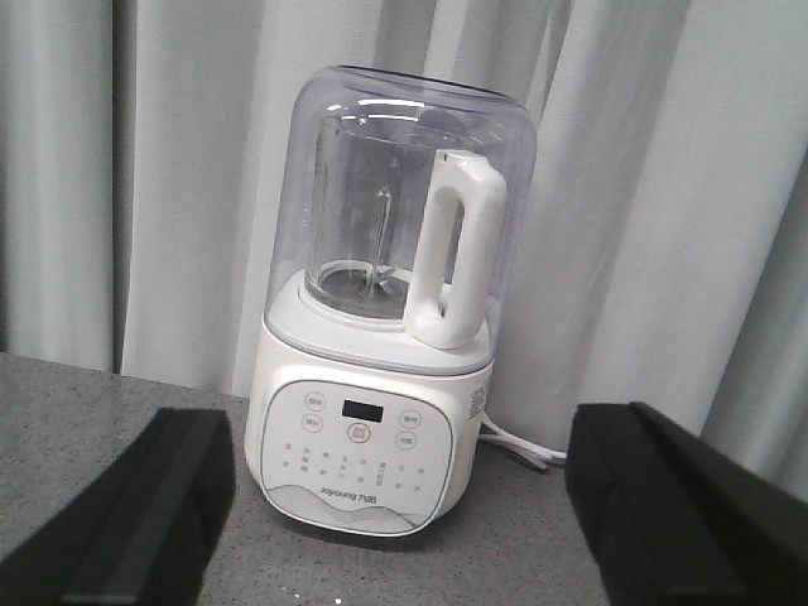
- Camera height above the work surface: 15.4 inches
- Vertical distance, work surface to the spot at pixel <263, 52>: 14.2 inches
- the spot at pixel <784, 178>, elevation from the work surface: 13.0 inches
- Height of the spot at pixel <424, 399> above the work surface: 5.9 inches
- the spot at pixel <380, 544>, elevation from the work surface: 0.0 inches
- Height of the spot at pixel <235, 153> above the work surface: 10.3 inches
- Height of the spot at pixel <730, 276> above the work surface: 9.0 inches
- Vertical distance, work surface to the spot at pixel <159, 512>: 13.0 inches
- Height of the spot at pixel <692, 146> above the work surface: 13.5 inches
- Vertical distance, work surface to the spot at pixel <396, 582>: 0.0 inches
